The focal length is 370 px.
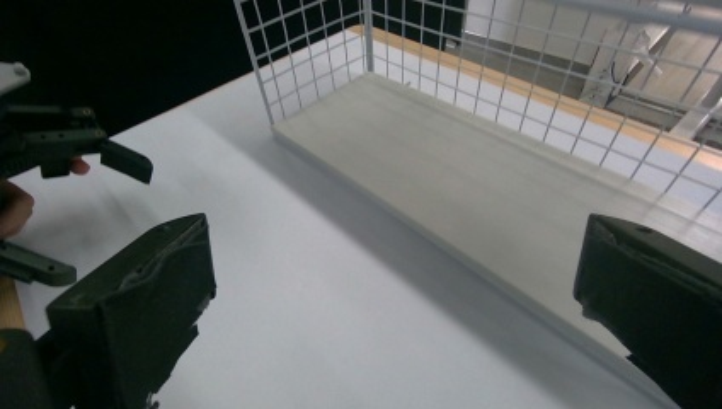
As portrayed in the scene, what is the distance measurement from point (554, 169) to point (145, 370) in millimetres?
332

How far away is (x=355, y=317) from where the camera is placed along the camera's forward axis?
260mm

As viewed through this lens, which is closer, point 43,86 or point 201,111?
point 201,111

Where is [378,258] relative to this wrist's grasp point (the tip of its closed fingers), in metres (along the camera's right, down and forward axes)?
(0.006, 0.036, 0.179)

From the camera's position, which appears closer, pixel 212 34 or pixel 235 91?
pixel 235 91

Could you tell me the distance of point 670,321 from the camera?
66 mm

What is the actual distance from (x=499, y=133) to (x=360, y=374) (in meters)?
0.25

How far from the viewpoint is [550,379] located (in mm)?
221

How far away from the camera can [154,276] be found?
0.218 feet

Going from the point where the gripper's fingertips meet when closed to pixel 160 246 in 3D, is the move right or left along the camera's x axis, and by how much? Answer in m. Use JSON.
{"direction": "left", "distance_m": 0.049}

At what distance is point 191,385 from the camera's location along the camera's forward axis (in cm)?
23.8

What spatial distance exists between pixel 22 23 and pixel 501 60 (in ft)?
5.58

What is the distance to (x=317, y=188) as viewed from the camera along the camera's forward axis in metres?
0.35

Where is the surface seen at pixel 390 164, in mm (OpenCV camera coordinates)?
(28, -36, 341)

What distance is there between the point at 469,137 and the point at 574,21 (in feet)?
4.81

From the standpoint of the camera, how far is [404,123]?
0.38 metres

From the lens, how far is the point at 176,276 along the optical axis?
73 mm

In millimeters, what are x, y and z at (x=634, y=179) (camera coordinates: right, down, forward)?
(235, -21, 315)

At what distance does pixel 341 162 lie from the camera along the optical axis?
0.35 meters

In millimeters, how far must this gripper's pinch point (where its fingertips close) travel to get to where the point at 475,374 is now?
163

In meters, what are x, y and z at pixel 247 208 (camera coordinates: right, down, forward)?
(-0.103, 0.004, 0.339)

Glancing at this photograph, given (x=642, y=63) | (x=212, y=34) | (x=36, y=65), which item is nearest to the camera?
(x=36, y=65)

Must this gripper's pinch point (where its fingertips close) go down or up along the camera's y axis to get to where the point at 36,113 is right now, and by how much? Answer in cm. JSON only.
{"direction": "up", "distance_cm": 6.9}

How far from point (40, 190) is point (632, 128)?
60.5 cm

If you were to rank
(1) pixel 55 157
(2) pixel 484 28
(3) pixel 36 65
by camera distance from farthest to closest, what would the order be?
(2) pixel 484 28 → (3) pixel 36 65 → (1) pixel 55 157

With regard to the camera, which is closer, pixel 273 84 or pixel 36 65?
pixel 273 84

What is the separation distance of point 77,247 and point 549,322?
1.256 feet
